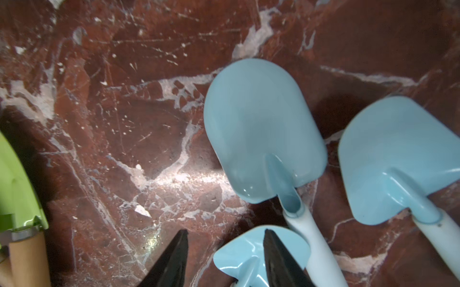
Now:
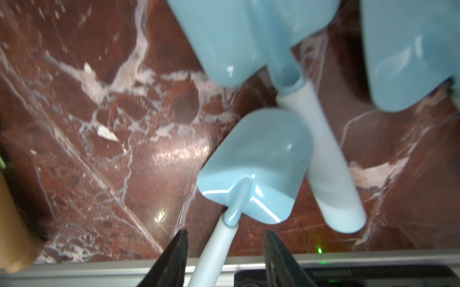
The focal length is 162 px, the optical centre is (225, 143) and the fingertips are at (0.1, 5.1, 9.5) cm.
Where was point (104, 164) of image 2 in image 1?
[134, 233]
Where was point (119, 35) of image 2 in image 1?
[167, 150]
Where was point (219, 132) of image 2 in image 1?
[235, 220]
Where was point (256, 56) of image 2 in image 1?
[269, 187]
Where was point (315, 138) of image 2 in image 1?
[312, 247]
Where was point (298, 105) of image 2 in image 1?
[299, 226]
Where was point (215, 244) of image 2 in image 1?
out of view
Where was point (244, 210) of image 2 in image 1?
[251, 284]
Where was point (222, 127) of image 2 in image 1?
[238, 216]
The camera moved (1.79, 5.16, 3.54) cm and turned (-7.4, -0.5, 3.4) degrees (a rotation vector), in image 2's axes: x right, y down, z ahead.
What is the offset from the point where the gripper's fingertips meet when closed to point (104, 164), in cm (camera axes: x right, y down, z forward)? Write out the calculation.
In image 1: (134, 233)
Lens distortion: small, but non-square pixels can throw off triangulation
Depth by eye ≈ 13.9 cm
Right of the camera = (x - centre x) · depth / focal length = (104 - 225) · 13.9 / 162 = -10.4 cm
Down from the camera = (y - centre y) · depth / focal length = (164 - 143) · 13.9 / 162 = 1.8 cm
Offset = (right, down, depth) - fingertips = (-10.4, 1.8, 13.9) - (0.1, 5.1, 9.5) = (-10.5, -3.3, 4.4) cm
Between the fingers? no
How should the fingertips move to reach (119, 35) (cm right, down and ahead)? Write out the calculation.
In image 1: (167, 150)
Lens distortion: small
With the camera's turn undone = (167, 150) rotated by (7.4, 0.5, -3.4) degrees = (168, 132)
Shift in y = 132 - 35 = 97 px
Pixels from centre = 132 - 143 = -11 px
Depth = (focal length · move down - pixels from centre · move ahead) / shift = (162 · 5.16 - (-11) · 3.54) / 97 = (835.92 - (-38.94)) / 97 = 874.86 / 97 = 9.0 cm
Right of the camera ≈ -6.0 cm
Down from the camera ≈ -5.7 cm
Offset = (right, down, depth) - fingertips = (-6.0, -5.7, 9.0) - (0.1, 5.1, 9.5) = (-6.1, -10.8, -0.5) cm
Between the fingers? no
